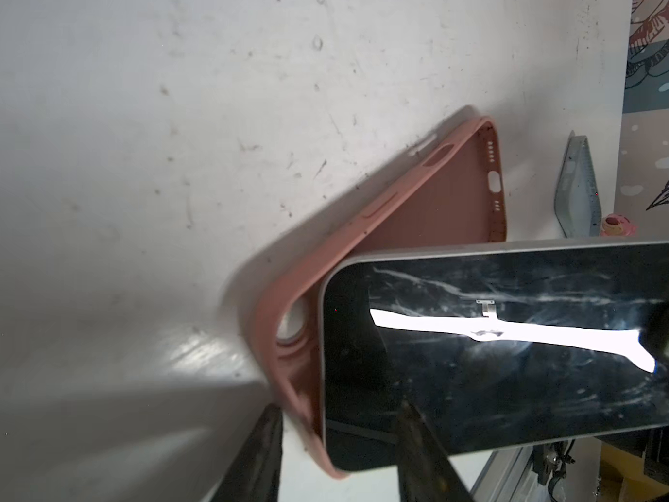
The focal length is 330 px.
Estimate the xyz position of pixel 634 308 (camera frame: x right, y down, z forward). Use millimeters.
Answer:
(108, 19, 118)

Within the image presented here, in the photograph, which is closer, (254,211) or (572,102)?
(254,211)

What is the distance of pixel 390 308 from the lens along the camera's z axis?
0.099 metres

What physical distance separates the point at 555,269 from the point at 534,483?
0.316m

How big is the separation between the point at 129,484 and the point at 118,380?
2.4 centimetres

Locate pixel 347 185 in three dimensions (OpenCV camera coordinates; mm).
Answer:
(4, -20, 107)

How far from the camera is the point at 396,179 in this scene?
123mm

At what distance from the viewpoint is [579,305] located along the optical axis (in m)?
0.113

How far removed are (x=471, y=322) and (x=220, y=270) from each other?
0.256ft

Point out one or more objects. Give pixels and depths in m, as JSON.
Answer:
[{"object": "phone", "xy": [505, 352], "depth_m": 0.111}]

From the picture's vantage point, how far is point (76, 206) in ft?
0.202

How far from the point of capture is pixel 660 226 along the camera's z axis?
1.652ft

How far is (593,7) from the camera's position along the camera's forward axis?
0.937 feet

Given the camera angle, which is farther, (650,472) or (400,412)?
(650,472)

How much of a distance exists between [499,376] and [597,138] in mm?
380

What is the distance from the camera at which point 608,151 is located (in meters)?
0.411

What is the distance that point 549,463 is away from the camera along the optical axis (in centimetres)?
32.2

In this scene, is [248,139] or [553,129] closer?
[248,139]
